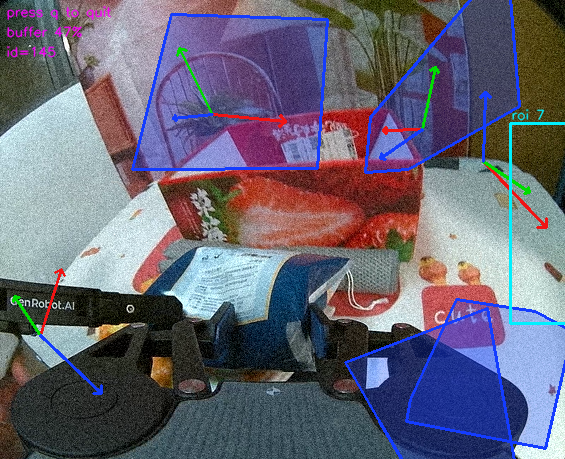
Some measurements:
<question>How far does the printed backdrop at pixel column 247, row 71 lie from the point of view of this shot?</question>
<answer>Approximately 579 mm.</answer>
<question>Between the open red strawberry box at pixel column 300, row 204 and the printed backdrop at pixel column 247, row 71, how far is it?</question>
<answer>Approximately 525 mm.</answer>
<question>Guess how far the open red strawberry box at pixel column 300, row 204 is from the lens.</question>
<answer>Approximately 273 mm.</answer>
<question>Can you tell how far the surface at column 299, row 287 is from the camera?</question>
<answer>Approximately 134 mm.</answer>
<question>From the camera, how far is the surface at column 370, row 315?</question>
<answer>Approximately 248 mm.</answer>
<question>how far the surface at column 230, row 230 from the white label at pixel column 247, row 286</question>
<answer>Approximately 187 mm.</answer>
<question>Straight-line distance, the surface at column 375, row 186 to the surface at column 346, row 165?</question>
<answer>Approximately 34 mm.</answer>
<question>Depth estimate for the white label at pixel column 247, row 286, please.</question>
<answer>Approximately 150 mm.</answer>
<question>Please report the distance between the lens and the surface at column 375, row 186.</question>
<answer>Approximately 233 mm.</answer>
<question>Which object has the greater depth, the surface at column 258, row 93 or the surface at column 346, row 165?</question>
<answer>The surface at column 258, row 93.</answer>
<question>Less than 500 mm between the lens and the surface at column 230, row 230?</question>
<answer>Yes.</answer>
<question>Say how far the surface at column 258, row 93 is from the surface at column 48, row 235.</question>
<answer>Approximately 1161 mm.</answer>
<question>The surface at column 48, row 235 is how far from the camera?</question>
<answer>Approximately 953 mm.</answer>
